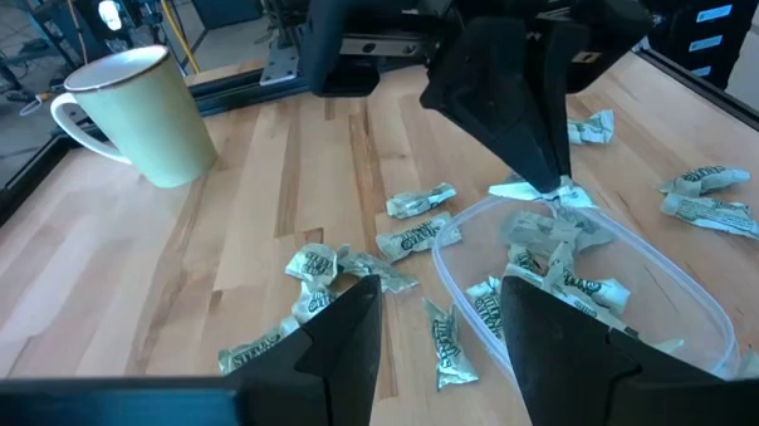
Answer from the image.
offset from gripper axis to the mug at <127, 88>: left by 0.253 m, then up by 0.045 m
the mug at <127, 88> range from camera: 0.350 m
